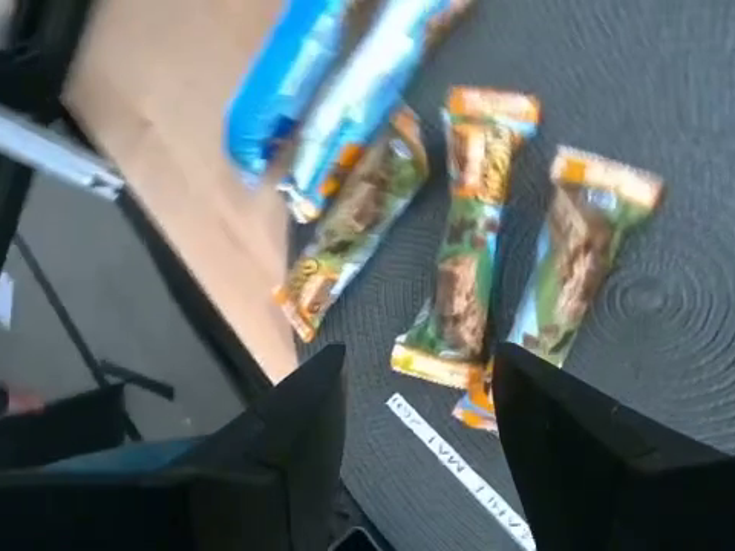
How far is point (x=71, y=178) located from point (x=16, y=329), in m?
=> They're about 2.506 m apart.
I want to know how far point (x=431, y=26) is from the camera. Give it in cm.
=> I'd say 22.5 cm.
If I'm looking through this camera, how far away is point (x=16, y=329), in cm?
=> Estimated at 239.0 cm.
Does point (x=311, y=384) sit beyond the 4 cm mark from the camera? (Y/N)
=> Y
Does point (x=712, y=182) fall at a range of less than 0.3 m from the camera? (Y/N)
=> Y
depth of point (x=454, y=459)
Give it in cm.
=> I'd estimate 24.8 cm.
